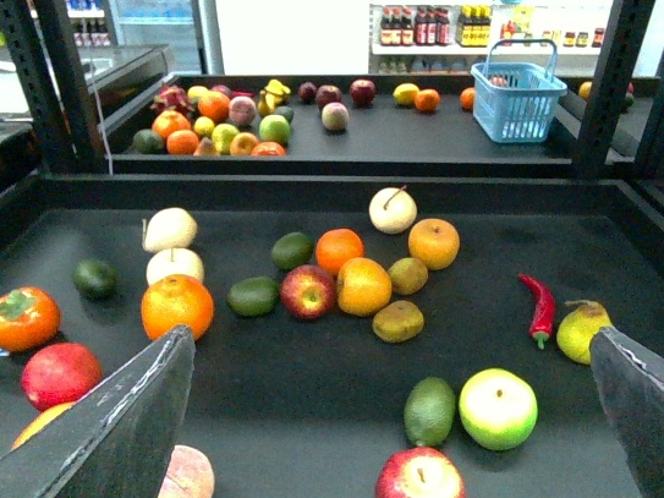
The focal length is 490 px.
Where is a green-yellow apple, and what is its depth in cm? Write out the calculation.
Pixel: (499, 409)
Opposite edges: (498, 368), (498, 449)
Apparent size = 449 − 368 = 81 px
Actual size ≈ 8.5 cm
Depth = focal length × actual size / apparent size = 490 × 8.5 / 81 = 51.4 cm
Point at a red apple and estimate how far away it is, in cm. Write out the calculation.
Pixel: (420, 488)
Opposite edges: (377, 484), (464, 484)
Apparent size = 464 − 377 = 87 px
Actual size ≈ 7.9 cm
Depth = focal length × actual size / apparent size = 490 × 7.9 / 87 = 44.5 cm
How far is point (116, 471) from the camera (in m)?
0.073
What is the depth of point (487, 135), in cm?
140.5
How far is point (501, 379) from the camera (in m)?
0.539
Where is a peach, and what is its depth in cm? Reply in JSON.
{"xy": [186, 491], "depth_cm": 43.8}
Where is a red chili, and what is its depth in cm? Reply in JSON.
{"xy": [539, 329], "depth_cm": 67.3}
